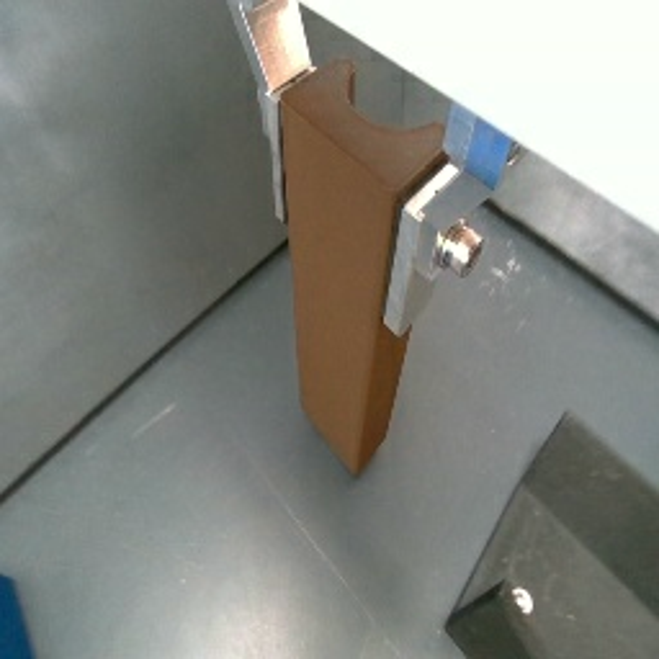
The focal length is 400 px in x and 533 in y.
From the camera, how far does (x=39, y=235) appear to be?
0.753 ft

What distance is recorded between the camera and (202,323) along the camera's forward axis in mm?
289

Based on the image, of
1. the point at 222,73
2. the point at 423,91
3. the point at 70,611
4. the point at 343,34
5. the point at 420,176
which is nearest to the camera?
the point at 420,176

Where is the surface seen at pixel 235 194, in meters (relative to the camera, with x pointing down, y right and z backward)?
(-0.075, -0.062, -0.291)

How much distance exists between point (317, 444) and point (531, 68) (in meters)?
0.206

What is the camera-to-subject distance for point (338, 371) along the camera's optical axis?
18.0cm

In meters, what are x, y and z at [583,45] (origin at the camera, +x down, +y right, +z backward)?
(-0.032, 0.039, -0.060)

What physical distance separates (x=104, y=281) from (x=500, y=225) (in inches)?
11.90

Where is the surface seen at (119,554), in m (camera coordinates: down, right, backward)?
(0.092, -0.111, -0.220)

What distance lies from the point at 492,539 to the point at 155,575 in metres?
0.185

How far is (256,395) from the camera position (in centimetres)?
26.5

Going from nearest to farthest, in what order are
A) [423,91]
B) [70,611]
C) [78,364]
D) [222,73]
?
[70,611]
[78,364]
[222,73]
[423,91]

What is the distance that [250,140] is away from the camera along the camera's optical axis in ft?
0.970

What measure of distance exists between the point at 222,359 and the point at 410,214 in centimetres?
19.8

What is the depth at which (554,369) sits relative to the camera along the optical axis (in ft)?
0.907

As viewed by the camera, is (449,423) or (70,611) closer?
(70,611)

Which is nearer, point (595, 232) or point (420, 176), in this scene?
point (420, 176)

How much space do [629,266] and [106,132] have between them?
14.27 inches

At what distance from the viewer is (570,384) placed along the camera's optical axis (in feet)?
0.891

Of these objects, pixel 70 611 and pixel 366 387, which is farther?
pixel 70 611

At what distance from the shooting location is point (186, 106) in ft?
0.885

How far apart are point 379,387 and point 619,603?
15.7 cm

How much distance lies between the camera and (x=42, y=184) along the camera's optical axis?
0.229 metres
